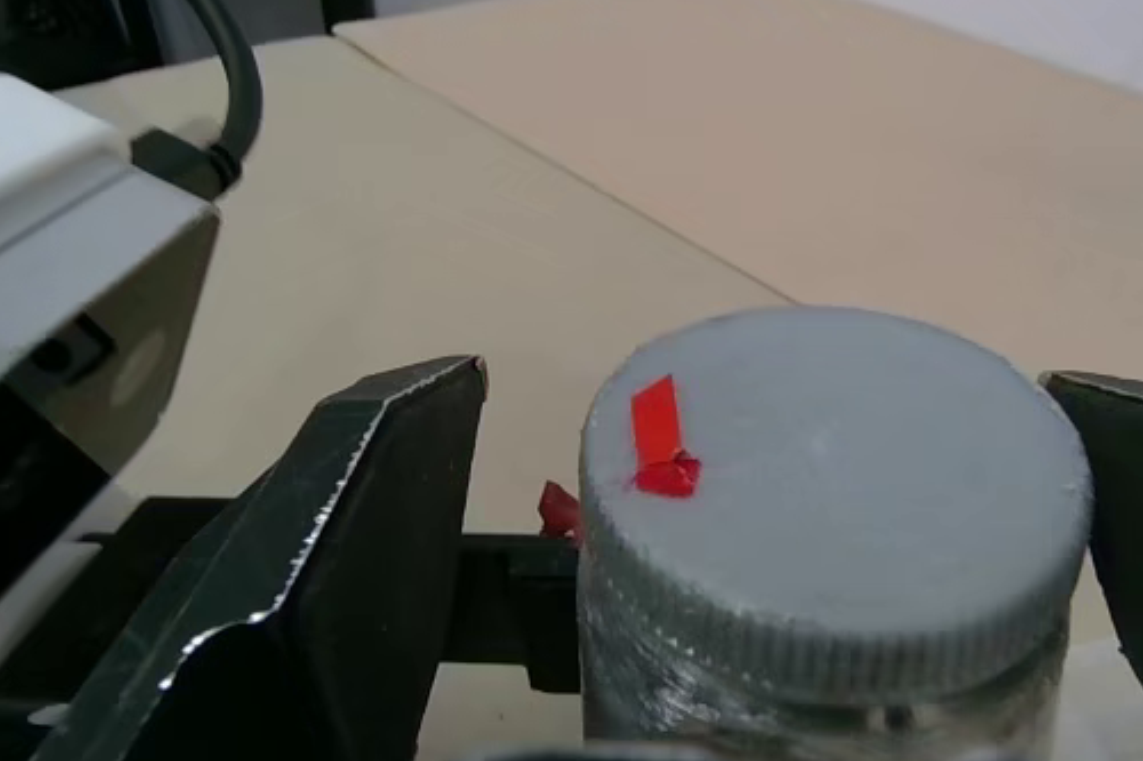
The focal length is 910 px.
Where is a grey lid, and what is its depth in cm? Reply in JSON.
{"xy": [878, 531], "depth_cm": 7.1}
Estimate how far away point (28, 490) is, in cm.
10.3
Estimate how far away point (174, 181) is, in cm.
12.2
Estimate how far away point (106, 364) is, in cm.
10.6
